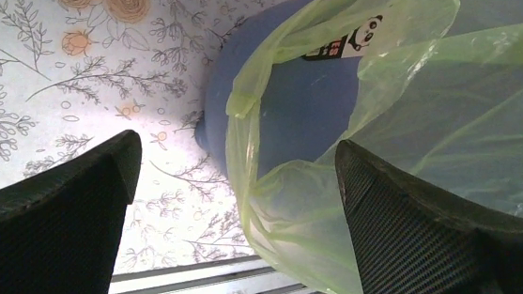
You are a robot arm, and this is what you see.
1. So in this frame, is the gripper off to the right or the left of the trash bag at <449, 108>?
Left
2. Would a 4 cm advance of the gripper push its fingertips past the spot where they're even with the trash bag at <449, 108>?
Yes
